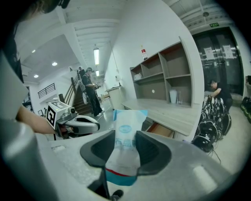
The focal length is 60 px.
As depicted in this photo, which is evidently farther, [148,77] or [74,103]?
[74,103]

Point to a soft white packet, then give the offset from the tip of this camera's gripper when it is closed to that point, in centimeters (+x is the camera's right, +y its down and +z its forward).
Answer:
[125, 135], offset (0.5, 1.2, -0.4)

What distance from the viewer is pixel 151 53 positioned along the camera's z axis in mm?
642

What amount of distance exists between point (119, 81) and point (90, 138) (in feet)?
6.36

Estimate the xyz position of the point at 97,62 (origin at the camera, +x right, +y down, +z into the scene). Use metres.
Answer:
(-1.438, -1.883, 2.434)

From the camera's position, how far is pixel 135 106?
758 mm

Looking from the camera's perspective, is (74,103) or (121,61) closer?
(121,61)

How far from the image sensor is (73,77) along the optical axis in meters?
3.61

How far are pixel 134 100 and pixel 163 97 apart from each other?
501 millimetres

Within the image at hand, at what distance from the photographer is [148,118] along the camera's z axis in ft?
1.49

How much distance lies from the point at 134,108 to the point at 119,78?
138.7 centimetres

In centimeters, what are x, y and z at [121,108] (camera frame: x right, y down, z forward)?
(-12.2, 20.5, 156.9)

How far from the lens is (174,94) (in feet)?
1.66

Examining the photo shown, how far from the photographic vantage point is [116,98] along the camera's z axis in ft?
4.87

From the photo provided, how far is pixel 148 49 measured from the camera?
0.65 m

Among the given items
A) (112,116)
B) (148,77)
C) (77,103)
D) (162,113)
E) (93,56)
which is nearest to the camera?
(162,113)

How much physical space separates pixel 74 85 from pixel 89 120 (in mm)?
5133

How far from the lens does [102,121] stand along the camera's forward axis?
1.52 meters
